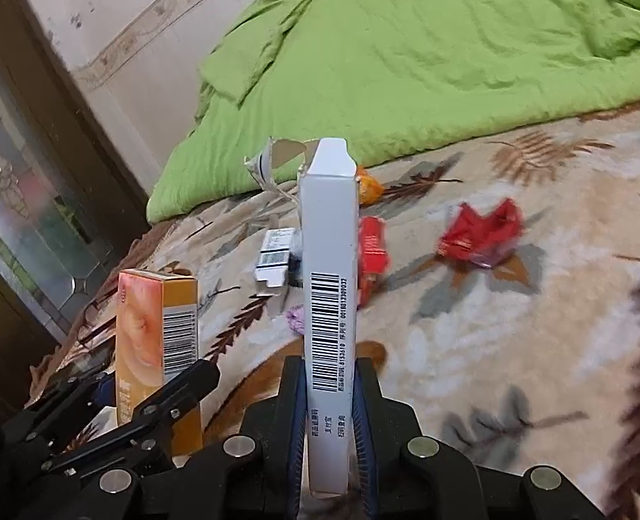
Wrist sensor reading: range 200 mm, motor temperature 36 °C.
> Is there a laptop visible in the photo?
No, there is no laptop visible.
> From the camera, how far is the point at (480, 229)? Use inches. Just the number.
12.5
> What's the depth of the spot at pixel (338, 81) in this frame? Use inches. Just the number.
25.2
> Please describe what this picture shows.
A black gripper holds a narrow white box with a barcode above a floral-patterned cloth on which an orange box, a crumpled red item and other small objects lie, with a green cloth behind them.
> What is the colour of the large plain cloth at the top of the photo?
The large plain cloth is bright green.
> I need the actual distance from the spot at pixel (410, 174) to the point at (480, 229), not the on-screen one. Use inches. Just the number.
9.2
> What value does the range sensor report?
200 mm.
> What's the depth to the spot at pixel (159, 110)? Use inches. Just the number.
46.6
